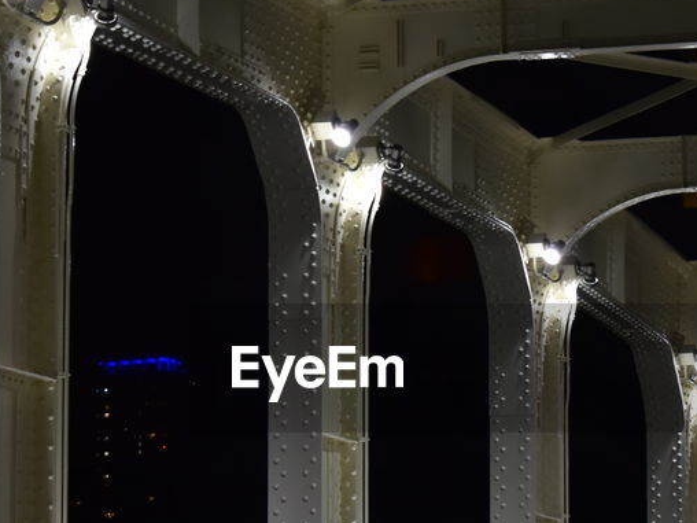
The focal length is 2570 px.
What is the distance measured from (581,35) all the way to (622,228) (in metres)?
10.0

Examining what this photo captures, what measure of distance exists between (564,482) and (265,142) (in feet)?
26.3

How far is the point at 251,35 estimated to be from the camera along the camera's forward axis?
22.0m

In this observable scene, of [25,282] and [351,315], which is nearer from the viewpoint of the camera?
[25,282]

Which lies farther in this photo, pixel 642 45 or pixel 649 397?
pixel 649 397

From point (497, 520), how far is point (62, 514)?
38.1ft

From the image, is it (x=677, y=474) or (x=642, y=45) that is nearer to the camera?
(x=642, y=45)

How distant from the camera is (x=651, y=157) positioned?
95.2 ft

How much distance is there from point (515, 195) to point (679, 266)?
24.7 ft

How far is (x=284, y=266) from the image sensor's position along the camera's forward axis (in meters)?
22.8

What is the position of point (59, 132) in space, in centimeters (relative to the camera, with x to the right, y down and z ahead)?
(-197, -88, 1774)

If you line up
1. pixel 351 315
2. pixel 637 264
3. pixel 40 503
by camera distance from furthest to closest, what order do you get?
pixel 637 264, pixel 351 315, pixel 40 503

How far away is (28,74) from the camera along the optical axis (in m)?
17.5

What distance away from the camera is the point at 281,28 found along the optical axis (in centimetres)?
2269

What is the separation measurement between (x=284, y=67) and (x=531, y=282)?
6955 mm

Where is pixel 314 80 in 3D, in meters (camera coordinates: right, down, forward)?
(-0.30, -1.63, 23.34)

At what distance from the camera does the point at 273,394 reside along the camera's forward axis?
2256 centimetres

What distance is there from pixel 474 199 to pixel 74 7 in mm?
9924

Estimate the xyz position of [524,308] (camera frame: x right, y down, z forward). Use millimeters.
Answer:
(1958, 517, 28509)

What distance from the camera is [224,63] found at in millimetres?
21331

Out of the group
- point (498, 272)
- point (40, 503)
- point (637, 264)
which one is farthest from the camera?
point (637, 264)

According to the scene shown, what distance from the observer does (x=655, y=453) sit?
34.8 meters

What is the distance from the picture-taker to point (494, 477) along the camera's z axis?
93.4ft
